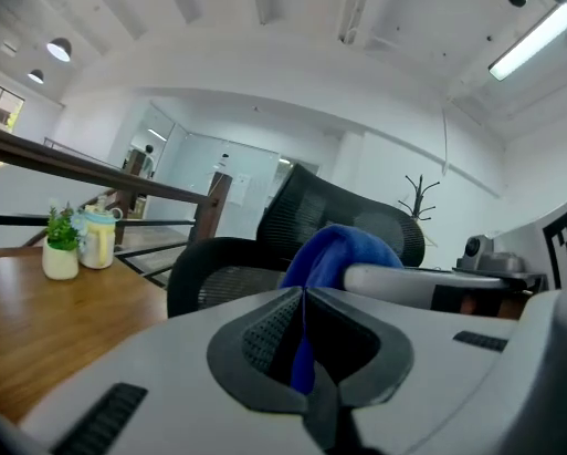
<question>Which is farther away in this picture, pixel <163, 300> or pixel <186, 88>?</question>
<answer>pixel <186, 88></answer>
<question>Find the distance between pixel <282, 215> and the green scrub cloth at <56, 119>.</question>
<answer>not in the image</answer>
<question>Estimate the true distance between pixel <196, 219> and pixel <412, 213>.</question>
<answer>184.3 centimetres</answer>
